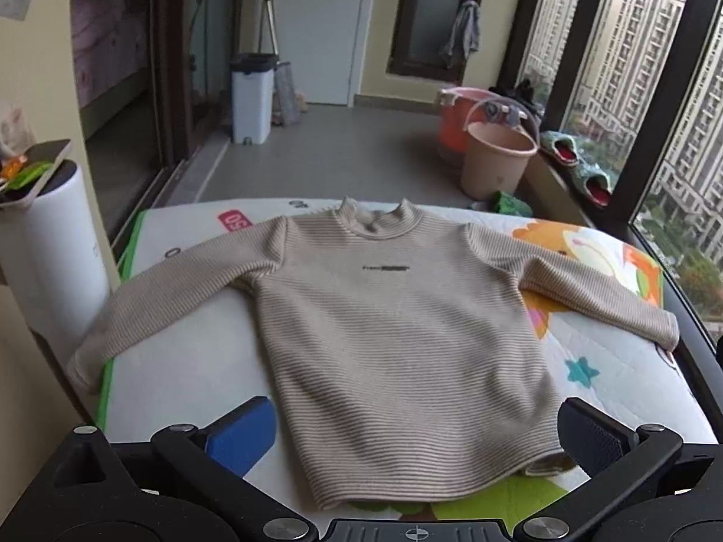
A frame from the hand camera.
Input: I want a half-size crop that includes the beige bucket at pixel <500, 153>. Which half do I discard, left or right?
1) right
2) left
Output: 2
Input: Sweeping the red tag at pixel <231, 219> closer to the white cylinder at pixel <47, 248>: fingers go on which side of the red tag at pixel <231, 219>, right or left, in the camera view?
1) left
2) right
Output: 2
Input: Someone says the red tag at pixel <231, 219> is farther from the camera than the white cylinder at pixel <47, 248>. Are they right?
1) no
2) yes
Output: 2
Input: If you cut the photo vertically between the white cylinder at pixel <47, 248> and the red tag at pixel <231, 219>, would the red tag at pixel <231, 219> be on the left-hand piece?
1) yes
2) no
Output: 2
